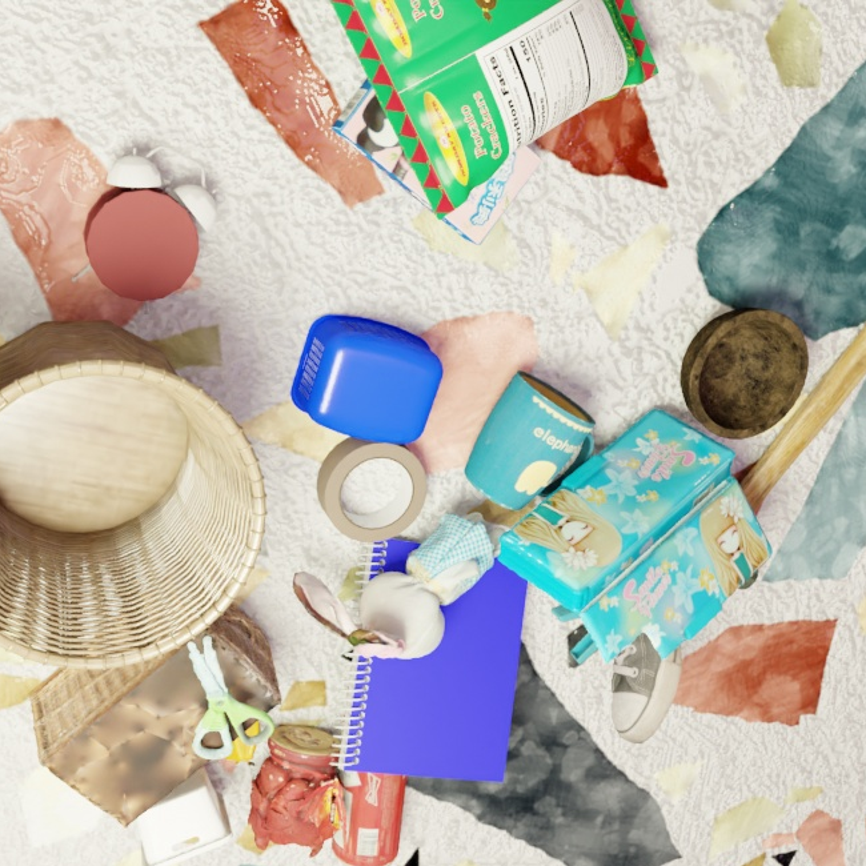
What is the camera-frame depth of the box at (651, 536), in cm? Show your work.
Edges: (548, 595), (731, 450)
Real size parallel to the image plane ≈ 20.4 cm
Size in pixels = √((731 − 548)² + (595 − 450)²) = 233 px
Focal length ≈ 1220 px
Distance from the camera = focal length × real size ÷ size in pixels = 1220 × 20.4 ÷ 233 = 106.8 cm
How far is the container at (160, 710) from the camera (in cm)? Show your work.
Edges: (57, 778), (256, 622)
Real size parallel to the image plane ≈ 21.6 cm
Size in pixels = √((256 − 57)² + (778 − 622)²) = 253 px
Distance from the camera = focal length × real size ÷ size in pixels = 1220 × 21.6 ÷ 253 = 104.2 cm
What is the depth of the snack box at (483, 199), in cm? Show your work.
Edges: (357, 91), (510, 203)
Real size parallel to the image plane ≈ 15.1 cm
Size in pixels = √((510 − 357)² + (203 − 91)²) = 190 px
Distance from the camera = focal length × real size ÷ size in pixels = 1220 × 15.1 ÷ 190 = 97.0 cm
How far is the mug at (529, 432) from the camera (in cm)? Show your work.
Edges: (562, 393), (493, 503)
Real size parallel to the image plane ≈ 11.5 cm
Size in pixels = √((562 − 493)² + (503 − 393)²) = 130 px
Distance from the camera = focal length × real size ÷ size in pixels = 1220 × 11.5 ÷ 130 = 107.9 cm
